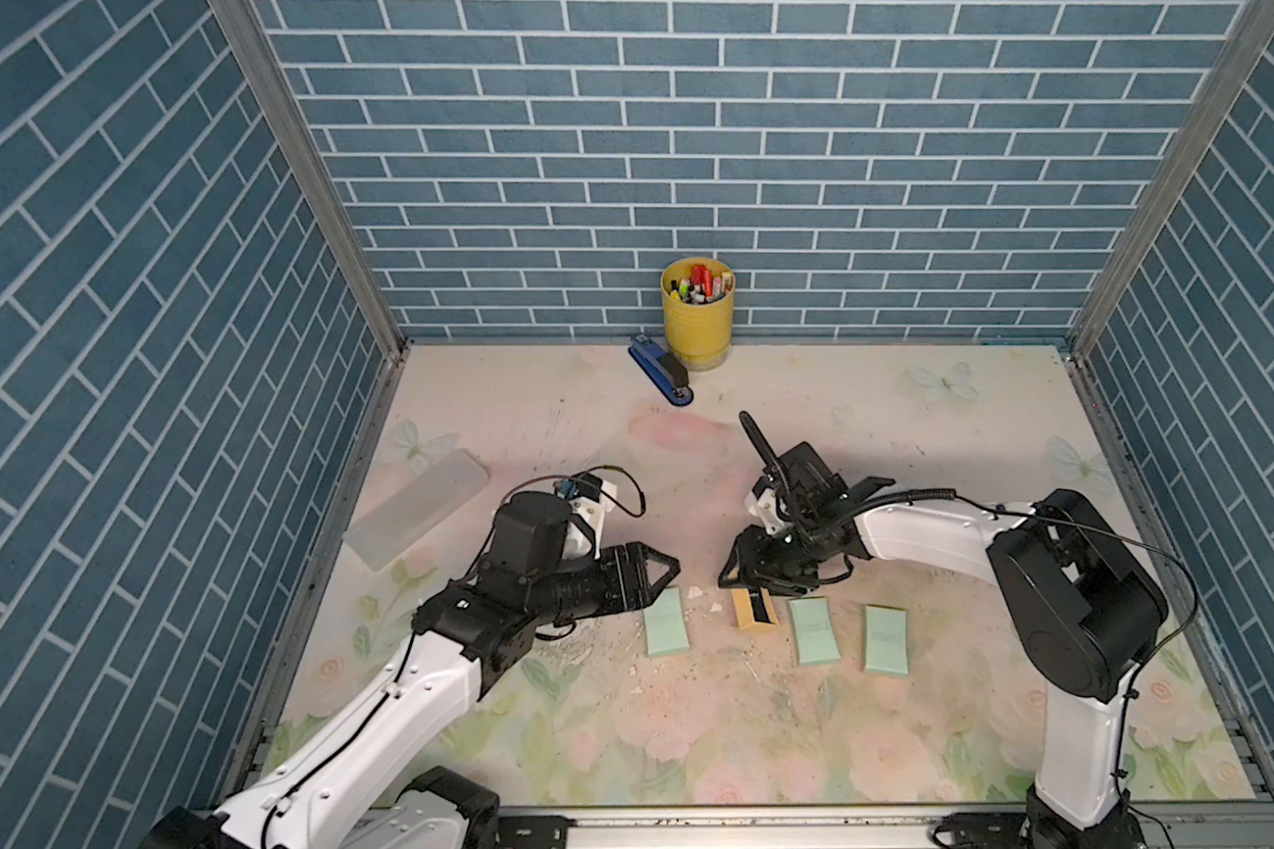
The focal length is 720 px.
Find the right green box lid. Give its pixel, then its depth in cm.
(886, 628), 89.1 cm
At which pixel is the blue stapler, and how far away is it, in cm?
(668, 374), 113.4 cm
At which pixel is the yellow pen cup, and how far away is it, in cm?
(698, 292), 114.6 cm
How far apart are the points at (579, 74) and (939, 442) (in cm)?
72.9
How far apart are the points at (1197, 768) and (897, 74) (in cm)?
89.3
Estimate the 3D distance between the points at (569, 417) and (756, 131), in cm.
50.5
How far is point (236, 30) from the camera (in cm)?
84.6
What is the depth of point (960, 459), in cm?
110.3
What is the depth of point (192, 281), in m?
0.790
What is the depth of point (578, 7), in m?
0.853
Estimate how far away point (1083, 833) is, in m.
0.639
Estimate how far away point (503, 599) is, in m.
0.632
